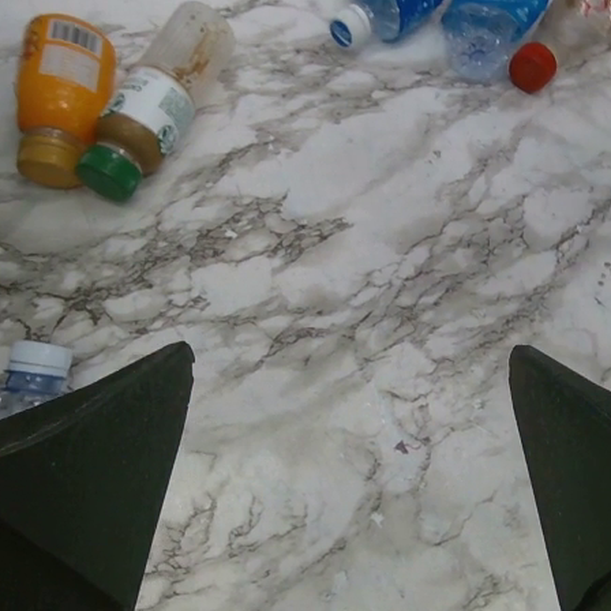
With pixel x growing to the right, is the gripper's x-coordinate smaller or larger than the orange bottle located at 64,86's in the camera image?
Larger.
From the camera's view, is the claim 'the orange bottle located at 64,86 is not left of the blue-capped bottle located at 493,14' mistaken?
Yes.
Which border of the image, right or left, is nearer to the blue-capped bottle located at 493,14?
Right.
